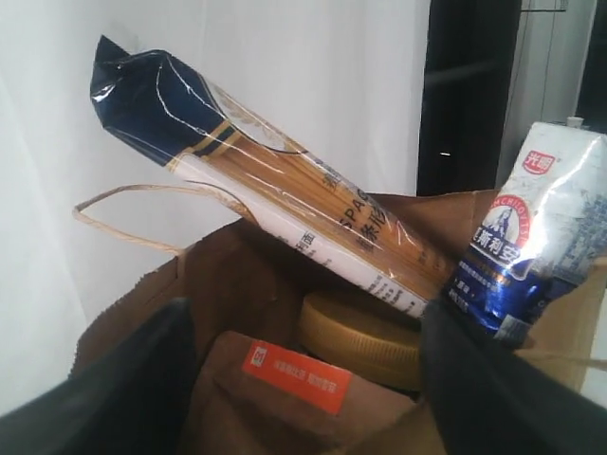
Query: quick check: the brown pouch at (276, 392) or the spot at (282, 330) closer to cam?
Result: the brown pouch at (276, 392)
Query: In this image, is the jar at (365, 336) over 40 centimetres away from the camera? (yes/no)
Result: no
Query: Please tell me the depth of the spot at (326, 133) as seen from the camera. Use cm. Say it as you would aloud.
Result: sixty-two centimetres
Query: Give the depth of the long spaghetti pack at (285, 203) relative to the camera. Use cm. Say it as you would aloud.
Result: twenty-two centimetres
